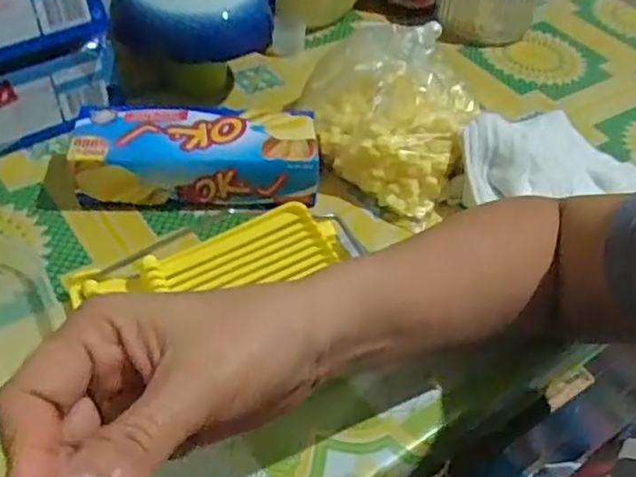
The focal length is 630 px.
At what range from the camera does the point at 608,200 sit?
37.7 cm

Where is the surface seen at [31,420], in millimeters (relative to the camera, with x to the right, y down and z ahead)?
(-86, 56, 194)

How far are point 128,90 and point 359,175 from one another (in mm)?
234

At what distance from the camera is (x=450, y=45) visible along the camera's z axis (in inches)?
27.15

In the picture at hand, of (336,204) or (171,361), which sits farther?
(336,204)

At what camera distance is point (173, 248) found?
1.415 ft

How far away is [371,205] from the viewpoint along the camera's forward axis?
50.8cm

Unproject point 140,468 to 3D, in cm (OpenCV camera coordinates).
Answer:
(-5.2, 6.8, 18.5)

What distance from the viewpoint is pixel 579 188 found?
508mm

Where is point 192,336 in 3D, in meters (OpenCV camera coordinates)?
(-0.043, 0.034, 0.218)

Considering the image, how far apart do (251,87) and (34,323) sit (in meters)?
0.315

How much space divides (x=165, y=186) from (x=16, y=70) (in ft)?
0.471

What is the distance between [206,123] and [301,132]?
0.237 ft

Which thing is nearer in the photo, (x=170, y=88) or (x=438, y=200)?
(x=438, y=200)

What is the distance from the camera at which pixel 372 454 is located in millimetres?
351

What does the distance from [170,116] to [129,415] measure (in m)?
0.345

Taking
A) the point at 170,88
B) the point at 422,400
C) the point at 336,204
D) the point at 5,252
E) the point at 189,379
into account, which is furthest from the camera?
the point at 170,88

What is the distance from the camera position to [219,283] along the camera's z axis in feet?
1.349

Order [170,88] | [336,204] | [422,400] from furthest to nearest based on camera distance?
[170,88]
[336,204]
[422,400]

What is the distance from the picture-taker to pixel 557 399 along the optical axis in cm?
45.2

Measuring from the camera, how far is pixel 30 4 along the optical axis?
48.7 centimetres

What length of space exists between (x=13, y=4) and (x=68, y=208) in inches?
5.68

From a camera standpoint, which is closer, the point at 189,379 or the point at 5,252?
the point at 189,379
